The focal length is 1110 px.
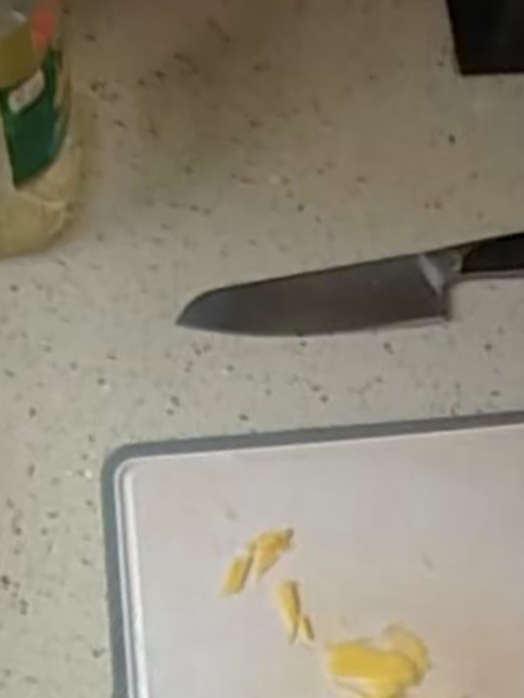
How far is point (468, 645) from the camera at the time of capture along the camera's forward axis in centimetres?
62.6

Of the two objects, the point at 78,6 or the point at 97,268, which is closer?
the point at 97,268

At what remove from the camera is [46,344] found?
715 mm

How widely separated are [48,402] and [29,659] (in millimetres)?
164

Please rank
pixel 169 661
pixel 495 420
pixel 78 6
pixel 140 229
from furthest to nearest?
pixel 78 6
pixel 140 229
pixel 495 420
pixel 169 661

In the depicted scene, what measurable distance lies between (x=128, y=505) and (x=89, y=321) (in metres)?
0.137

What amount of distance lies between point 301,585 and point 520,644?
0.423ft

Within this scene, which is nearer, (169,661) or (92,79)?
(169,661)

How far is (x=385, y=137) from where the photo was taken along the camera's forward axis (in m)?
0.825

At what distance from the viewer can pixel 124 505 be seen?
0.657 m

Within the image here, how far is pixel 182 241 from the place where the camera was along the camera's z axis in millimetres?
765

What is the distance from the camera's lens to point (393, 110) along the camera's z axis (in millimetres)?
841

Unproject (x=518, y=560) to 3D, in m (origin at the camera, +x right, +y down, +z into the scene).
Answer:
(0.153, 0.126, 0.655)

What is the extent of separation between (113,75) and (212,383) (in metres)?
0.268

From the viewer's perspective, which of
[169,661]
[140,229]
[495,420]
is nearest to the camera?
[169,661]

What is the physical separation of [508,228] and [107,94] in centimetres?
30.8

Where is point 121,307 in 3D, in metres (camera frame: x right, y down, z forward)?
(-0.093, -0.027, 0.735)

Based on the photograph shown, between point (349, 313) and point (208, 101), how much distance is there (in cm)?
20.6

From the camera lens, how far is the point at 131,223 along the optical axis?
776mm

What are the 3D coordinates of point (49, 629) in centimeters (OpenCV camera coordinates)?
(-12.1, 16.0, 62.1)

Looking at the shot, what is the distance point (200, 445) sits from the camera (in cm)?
67.9

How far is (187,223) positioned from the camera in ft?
2.531

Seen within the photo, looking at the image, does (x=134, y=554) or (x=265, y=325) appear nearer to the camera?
(x=134, y=554)
